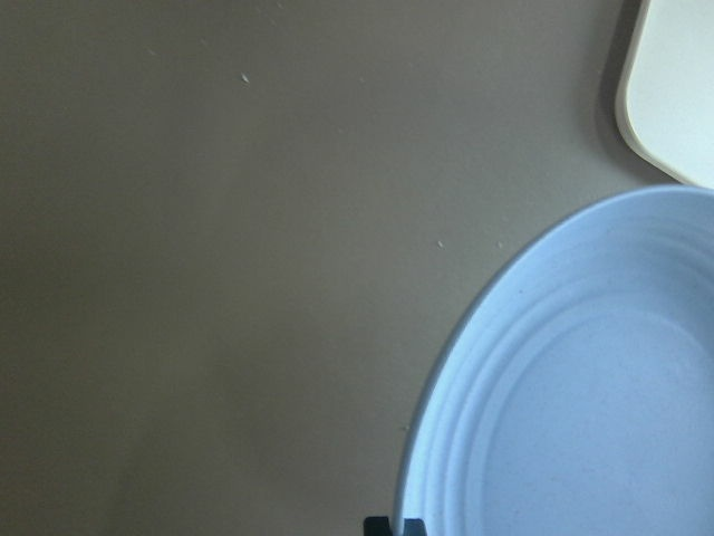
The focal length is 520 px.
Could you estimate how far the spot at [211, 288] is from the camera? -> 9.0 inches.
How far does the camera sit from the spot at [16, 500]? -> It's roughly 7.8 inches from the lens.
Is the spot at [158, 372] less than 4.2 inches from the camera? -> No.
In terms of distance to the camera, which is greater: the spot at [409, 238] or the spot at [225, 392]? -> The spot at [409, 238], it's more distant.
What's the depth to the spot at [343, 31]? -> About 10.2 inches from the camera.
For this image, determine the depth of the spot at [314, 507]. -> Close to 9.5 inches.
